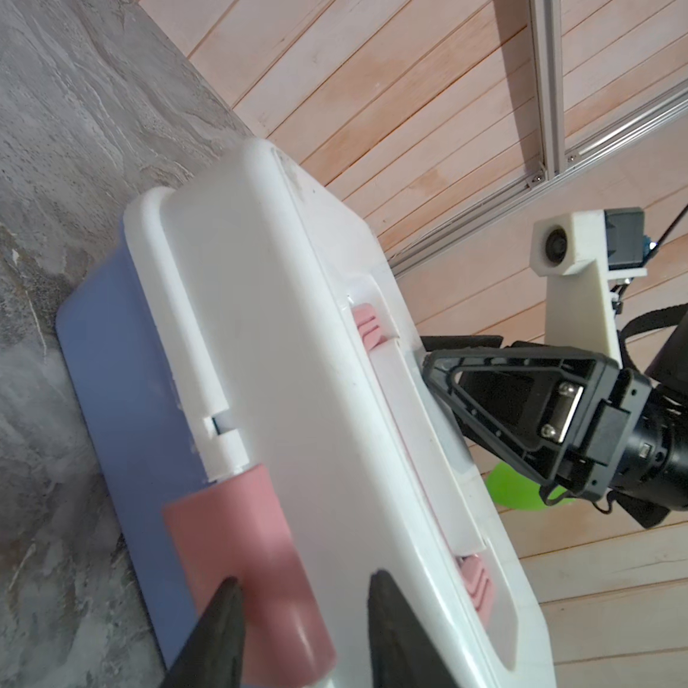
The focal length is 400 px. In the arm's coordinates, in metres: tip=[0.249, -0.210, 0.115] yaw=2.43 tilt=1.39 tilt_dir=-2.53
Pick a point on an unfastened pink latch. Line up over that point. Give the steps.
Unfastened pink latch: at (253, 556)
Where the gripper would land: (53, 669)
Offset right in the image ≈ 0.004 m
Offset up in the image ≈ 0.015 m
Image right, in the arm's axes = (cos(yaw), sin(yaw)) = (cos(2.43), sin(2.43)) = (-0.757, 0.653)
Image up, in the arm's axes = (-sin(yaw), cos(yaw)) = (-0.653, -0.757)
Move = offset right × image right + offset up × image up = 0.004 × (-0.757, 0.653) + 0.015 × (-0.653, -0.757) = (-0.013, -0.009) m
Goal = tip + move = (0.249, -0.210) + (-0.013, -0.009) = (0.236, -0.219) m
Distance to move = √((-0.013)² + (-0.009)²) = 0.016 m
Lined up before moving (within 0.02 m)? 0.016 < 0.02, so yes
